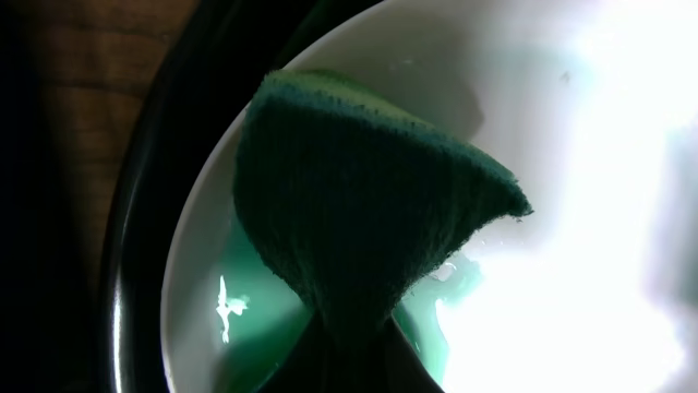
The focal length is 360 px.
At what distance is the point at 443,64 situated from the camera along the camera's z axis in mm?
89

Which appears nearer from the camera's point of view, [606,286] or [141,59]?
[141,59]

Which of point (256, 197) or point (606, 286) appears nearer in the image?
point (256, 197)

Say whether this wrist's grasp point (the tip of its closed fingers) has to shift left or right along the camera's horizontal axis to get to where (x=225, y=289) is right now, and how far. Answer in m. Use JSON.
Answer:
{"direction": "left", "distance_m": 0.035}

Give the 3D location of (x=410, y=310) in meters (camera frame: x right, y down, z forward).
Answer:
(0.018, 0.034, 0.107)

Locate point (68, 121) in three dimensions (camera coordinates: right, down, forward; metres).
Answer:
(-0.074, -0.020, 0.092)

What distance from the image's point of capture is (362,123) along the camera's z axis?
79mm

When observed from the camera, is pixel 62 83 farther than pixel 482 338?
No

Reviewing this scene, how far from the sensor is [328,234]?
78 millimetres

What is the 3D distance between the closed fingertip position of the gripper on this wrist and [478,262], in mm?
43

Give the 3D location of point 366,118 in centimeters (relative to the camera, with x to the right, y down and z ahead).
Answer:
(0.3, -1.8, 7.9)

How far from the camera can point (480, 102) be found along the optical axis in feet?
0.308

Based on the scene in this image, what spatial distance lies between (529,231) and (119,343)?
125 mm

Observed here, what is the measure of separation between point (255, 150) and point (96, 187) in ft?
0.166

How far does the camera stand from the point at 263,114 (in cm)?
8.1

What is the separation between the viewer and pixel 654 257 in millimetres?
110

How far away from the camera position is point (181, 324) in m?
0.100

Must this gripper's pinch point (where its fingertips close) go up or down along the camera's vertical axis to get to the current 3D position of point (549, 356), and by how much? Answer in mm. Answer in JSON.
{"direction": "down", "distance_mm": 20}

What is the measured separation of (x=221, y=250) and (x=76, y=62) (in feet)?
0.196

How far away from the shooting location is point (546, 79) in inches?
3.65

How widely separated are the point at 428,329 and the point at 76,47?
123mm

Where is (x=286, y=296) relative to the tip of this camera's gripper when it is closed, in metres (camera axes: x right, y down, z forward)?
(-0.018, -0.005, 0.007)

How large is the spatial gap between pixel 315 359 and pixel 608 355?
0.362ft

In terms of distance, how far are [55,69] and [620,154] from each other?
0.508ft

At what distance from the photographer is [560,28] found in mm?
86
